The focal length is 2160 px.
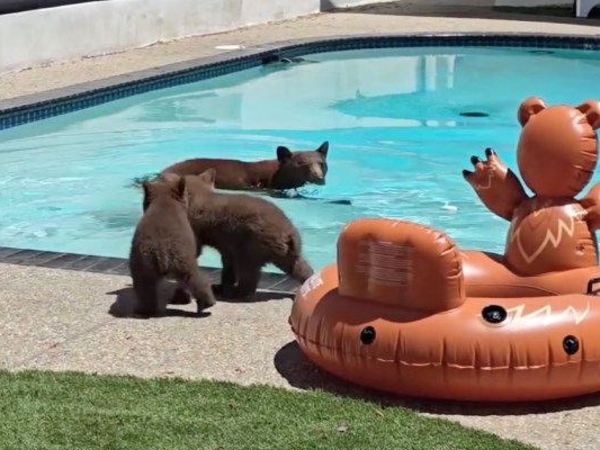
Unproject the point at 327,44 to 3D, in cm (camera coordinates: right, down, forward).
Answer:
(45, -301, 3607)

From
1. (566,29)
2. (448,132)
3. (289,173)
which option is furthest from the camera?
(566,29)

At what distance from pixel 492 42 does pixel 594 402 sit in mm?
28232

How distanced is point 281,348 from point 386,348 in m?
1.43

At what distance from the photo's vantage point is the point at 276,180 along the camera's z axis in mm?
18348

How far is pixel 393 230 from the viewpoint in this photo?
30.0 ft

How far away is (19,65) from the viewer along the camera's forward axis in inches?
1154

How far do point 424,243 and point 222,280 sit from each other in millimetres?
3406

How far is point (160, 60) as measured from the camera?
3141 centimetres

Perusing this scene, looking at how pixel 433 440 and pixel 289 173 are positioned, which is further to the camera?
pixel 289 173

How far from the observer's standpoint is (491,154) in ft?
34.4

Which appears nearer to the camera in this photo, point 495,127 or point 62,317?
point 62,317

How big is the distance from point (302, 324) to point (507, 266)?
1195 mm

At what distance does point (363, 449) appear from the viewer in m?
7.95

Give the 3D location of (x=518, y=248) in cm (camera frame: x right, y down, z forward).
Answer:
(103, 11, 1016)

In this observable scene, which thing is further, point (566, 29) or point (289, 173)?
point (566, 29)

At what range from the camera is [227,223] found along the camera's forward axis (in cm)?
1173

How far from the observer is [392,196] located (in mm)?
20665

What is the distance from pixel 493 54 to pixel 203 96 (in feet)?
28.6

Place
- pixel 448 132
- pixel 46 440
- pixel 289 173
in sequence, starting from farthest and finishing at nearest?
pixel 448 132 → pixel 289 173 → pixel 46 440

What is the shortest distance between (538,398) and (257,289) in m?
3.54

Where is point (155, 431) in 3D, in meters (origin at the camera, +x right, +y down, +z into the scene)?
(-0.55, 0.78, 8.19)

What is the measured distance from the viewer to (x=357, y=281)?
30.8 feet
